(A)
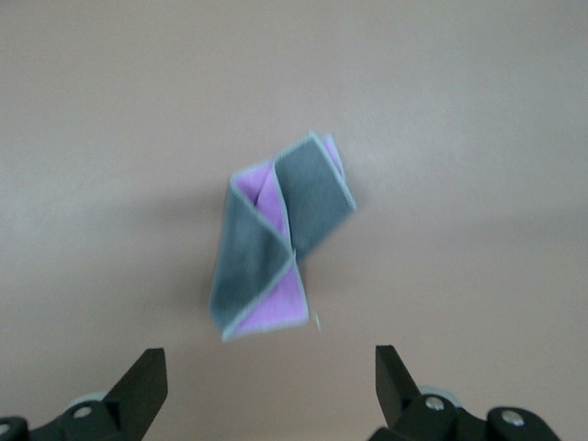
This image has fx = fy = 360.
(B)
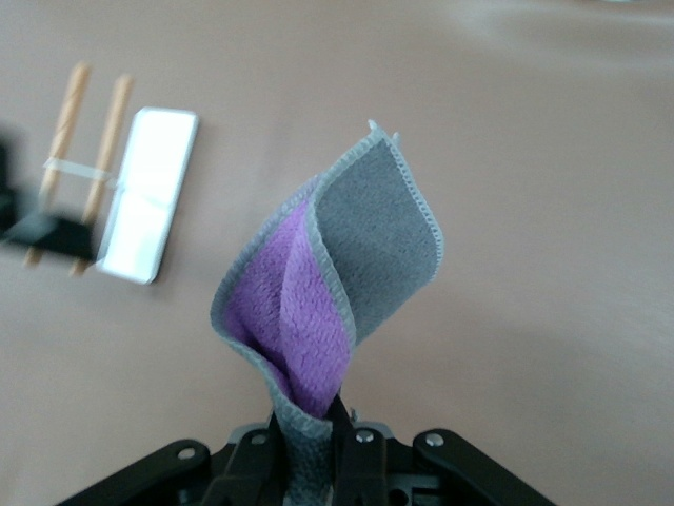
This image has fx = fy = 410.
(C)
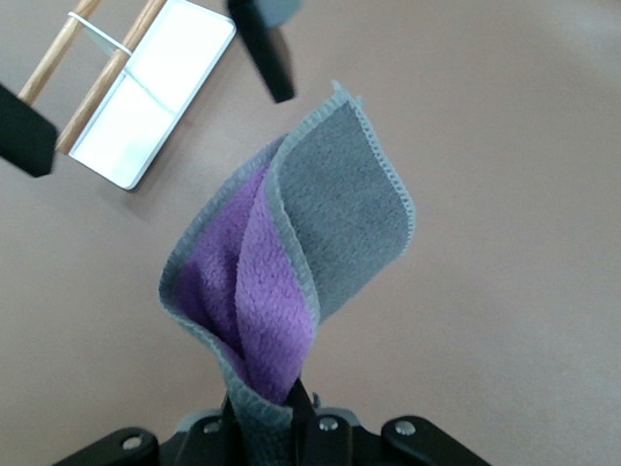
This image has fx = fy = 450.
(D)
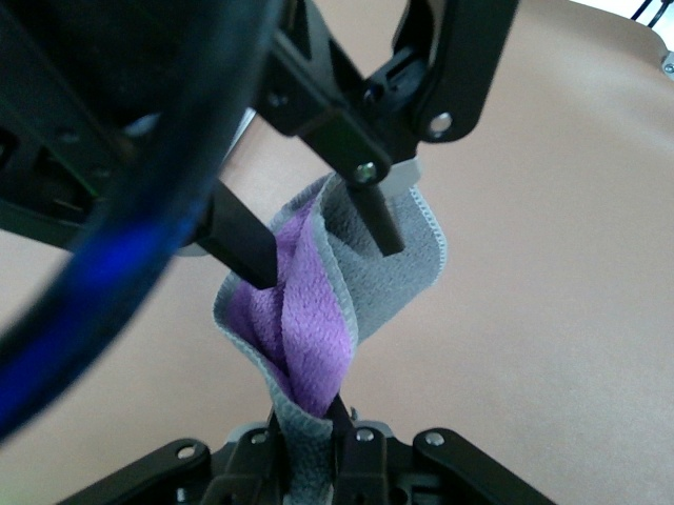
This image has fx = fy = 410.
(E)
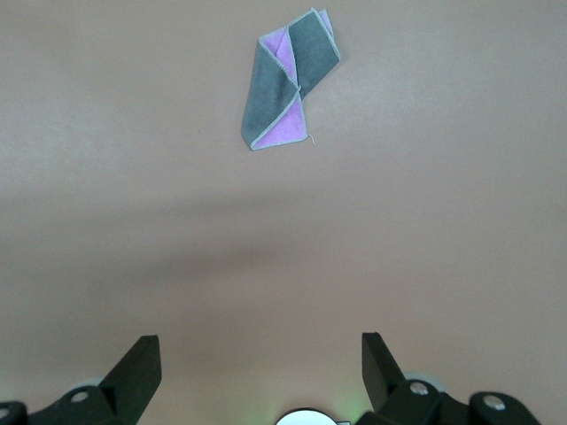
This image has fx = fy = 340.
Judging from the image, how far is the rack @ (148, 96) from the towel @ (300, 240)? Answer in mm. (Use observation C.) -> I get 447 mm.
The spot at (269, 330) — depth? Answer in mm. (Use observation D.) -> 147 mm, roughly.
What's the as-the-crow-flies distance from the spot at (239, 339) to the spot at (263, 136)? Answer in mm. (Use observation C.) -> 378 mm
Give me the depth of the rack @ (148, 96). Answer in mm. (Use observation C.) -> Around 521 mm.
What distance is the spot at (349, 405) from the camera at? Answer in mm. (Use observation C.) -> Maybe 417 mm.
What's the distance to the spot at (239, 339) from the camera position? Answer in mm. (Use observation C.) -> It's roughly 142 mm from the lens.
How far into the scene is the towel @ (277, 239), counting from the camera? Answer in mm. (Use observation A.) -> The depth is 391 mm.
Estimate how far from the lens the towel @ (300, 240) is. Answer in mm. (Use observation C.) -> 150 mm.
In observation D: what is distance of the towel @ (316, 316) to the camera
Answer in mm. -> 134 mm from the camera.
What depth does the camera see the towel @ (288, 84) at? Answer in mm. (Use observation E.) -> Roughly 570 mm.
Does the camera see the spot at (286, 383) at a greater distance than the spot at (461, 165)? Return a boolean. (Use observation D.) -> false
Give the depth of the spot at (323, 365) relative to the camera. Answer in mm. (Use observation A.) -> 410 mm or so.
